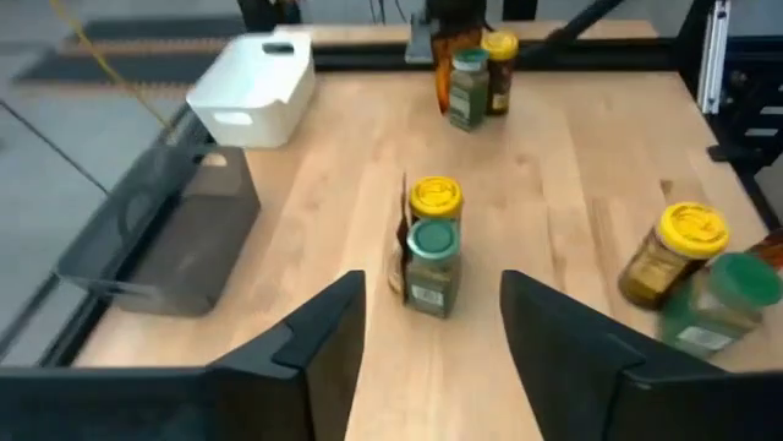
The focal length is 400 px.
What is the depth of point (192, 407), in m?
0.04
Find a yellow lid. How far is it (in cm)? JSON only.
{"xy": [691, 226], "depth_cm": 31.7}
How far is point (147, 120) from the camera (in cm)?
212.4
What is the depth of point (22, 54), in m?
2.74
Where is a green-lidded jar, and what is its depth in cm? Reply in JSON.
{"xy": [433, 237], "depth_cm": 33.2}
